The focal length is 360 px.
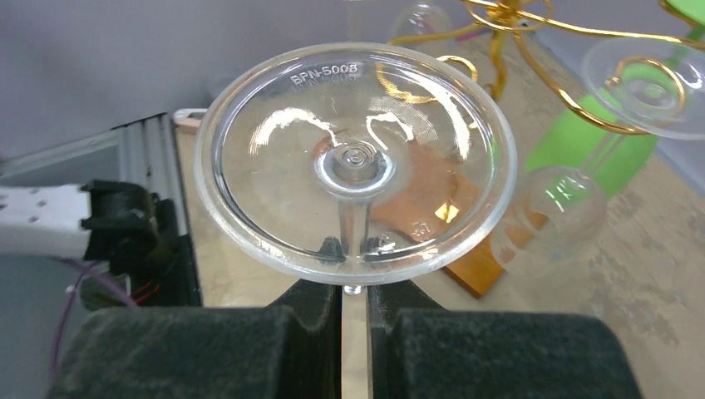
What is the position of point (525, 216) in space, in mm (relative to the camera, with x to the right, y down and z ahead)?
(122, 8, 266)

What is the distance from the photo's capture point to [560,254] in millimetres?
279

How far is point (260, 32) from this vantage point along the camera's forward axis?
1.956ft

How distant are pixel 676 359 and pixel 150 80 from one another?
2.715ft

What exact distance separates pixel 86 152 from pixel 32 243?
33.5cm

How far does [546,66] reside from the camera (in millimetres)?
671

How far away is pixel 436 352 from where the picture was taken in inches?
1.26

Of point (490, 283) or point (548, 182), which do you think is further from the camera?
point (490, 283)

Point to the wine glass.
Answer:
(356,163)

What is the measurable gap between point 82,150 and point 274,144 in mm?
701

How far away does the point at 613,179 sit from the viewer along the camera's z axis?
11.52 inches

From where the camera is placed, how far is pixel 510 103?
2.055 feet

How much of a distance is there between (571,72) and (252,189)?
0.755m

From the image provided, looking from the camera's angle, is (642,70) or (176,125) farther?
(176,125)

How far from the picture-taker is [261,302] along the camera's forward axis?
18.55 inches

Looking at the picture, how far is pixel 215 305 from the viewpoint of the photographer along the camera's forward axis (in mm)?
472

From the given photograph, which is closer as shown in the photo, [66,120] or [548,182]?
[548,182]

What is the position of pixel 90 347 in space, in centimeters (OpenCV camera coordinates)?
(-2.5, 1.3, 3.3)
